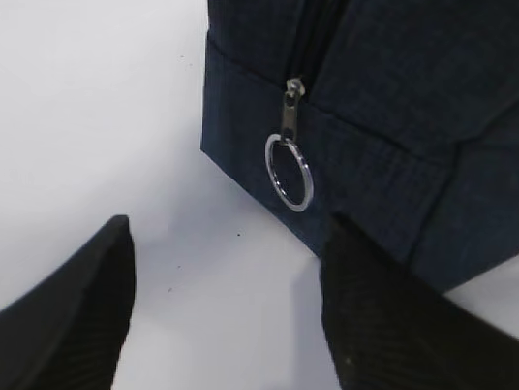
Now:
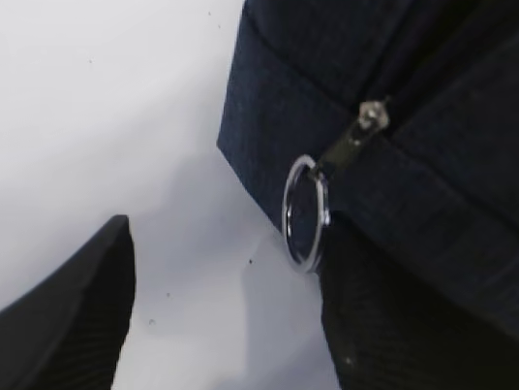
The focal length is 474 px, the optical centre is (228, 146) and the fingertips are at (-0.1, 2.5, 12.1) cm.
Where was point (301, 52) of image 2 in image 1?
[245, 56]
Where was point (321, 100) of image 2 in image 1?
[264, 84]
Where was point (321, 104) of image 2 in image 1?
[265, 87]
